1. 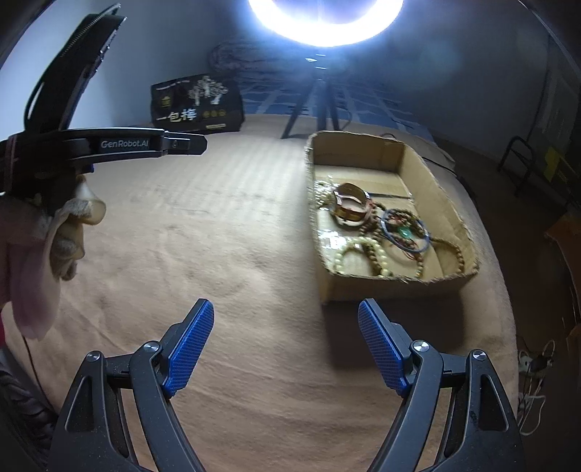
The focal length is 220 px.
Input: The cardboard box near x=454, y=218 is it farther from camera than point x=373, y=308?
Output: yes
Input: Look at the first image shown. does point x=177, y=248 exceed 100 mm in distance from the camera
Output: yes
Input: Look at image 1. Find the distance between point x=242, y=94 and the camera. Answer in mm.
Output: about 755 mm
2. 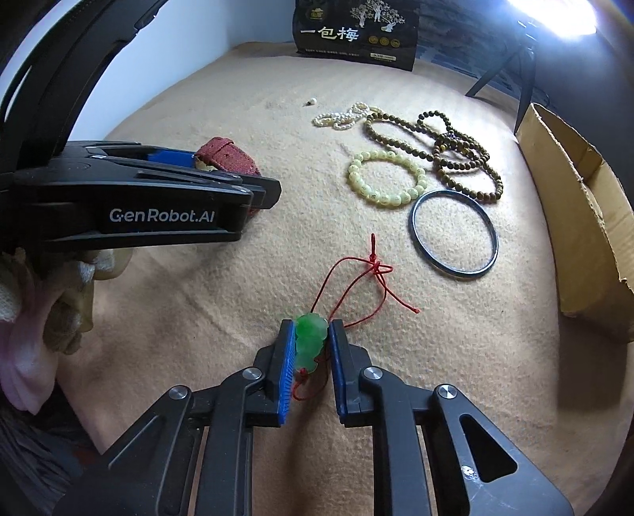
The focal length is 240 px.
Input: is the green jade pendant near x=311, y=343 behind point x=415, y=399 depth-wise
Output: yes
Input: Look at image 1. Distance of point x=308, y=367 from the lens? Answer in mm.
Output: about 173 mm
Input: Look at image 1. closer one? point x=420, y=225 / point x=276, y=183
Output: point x=420, y=225
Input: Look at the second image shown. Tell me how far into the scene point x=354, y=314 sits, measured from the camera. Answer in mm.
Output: about 126 mm
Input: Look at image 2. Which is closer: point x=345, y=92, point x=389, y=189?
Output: point x=389, y=189
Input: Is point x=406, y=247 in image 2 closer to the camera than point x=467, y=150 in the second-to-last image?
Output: yes
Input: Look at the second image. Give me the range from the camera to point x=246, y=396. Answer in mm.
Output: about 67 mm
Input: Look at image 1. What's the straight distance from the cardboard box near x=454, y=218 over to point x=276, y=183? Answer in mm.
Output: about 255 mm
